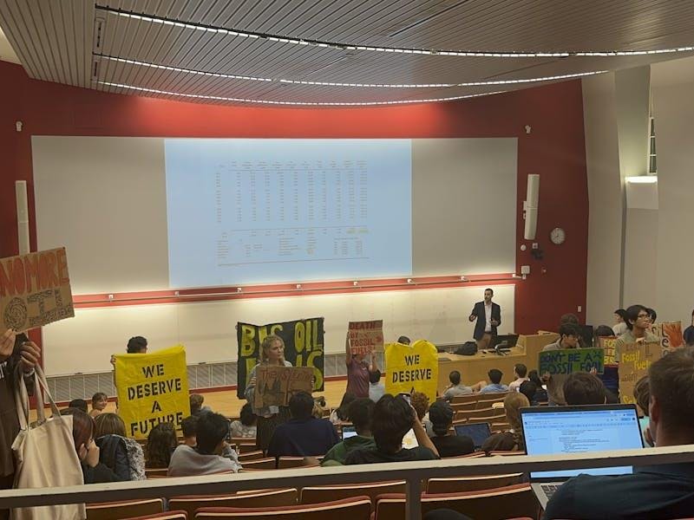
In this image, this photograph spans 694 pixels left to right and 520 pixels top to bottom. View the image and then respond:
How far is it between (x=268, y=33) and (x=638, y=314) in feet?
17.0

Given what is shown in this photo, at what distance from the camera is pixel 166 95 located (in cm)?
1064

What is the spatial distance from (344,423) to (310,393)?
57 cm

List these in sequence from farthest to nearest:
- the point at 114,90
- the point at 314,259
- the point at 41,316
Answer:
the point at 314,259 > the point at 114,90 > the point at 41,316

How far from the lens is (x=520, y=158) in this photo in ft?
44.3

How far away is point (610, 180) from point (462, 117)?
122 inches

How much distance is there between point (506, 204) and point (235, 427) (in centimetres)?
811

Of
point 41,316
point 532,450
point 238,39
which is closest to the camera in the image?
point 41,316

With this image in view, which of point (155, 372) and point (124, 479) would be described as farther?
point (155, 372)

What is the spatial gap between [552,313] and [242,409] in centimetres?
875

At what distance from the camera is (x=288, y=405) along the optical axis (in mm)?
6209

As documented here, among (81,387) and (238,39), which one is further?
(81,387)

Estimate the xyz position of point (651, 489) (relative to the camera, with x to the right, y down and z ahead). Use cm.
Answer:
(77, 58, 184)

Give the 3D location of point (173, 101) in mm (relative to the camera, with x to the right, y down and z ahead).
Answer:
(-2751, -2504, 11494)

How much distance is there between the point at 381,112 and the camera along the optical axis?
495 inches

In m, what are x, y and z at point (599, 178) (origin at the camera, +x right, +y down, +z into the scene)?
(4.81, -1.56, 13.80)

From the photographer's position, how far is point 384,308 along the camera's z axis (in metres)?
12.7

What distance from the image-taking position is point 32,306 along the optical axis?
2756mm

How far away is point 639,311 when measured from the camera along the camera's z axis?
827 centimetres

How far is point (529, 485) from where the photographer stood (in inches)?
125

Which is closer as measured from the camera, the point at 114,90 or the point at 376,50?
the point at 376,50

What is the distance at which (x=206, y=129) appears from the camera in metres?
11.7

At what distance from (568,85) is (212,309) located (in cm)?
782
